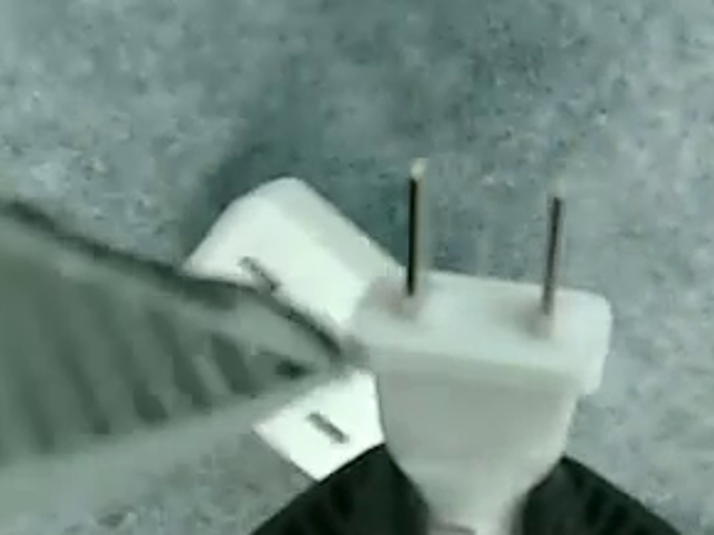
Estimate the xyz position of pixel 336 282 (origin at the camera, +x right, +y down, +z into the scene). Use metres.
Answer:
(-0.003, 0.002, 0.164)

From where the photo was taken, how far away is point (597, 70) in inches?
6.85

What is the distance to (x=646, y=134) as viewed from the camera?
17.4 cm

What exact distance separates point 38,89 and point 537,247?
0.270 feet

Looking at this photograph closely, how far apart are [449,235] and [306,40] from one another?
0.038m

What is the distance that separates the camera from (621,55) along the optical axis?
17.3 cm

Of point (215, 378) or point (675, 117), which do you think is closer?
point (215, 378)

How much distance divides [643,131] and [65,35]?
92 millimetres

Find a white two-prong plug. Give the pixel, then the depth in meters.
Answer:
(478, 356), 0.100 meters

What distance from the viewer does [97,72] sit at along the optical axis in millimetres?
185

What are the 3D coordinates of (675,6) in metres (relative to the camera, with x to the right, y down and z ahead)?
(0.050, -0.042, 0.171)

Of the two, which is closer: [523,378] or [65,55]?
[523,378]

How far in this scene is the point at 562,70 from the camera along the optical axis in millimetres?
175

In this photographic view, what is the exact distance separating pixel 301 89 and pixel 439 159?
0.024 meters

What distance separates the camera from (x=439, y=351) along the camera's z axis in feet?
0.331

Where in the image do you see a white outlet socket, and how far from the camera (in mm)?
(264,252), 165 mm

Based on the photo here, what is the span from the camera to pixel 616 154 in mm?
175

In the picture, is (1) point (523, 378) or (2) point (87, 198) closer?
(1) point (523, 378)

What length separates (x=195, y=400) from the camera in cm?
7.0
